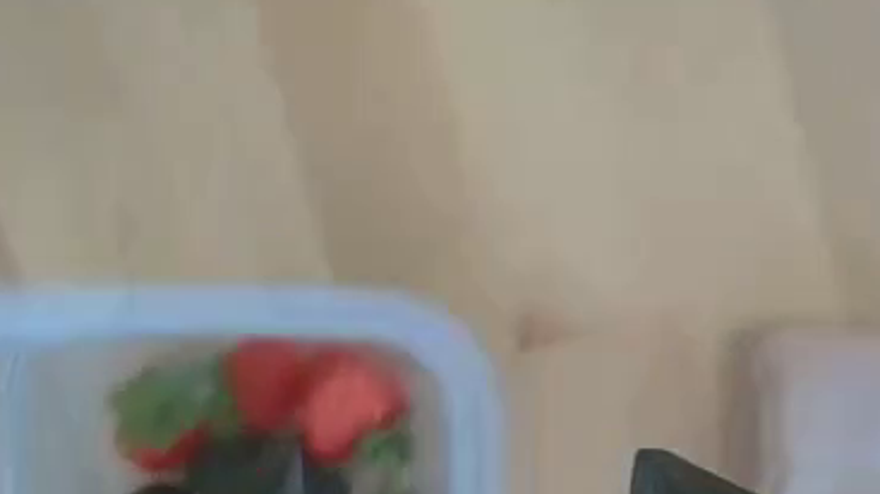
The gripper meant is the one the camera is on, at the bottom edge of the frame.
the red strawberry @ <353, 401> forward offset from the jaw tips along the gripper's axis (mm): 100
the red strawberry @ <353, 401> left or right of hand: left
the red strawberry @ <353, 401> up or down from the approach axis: down
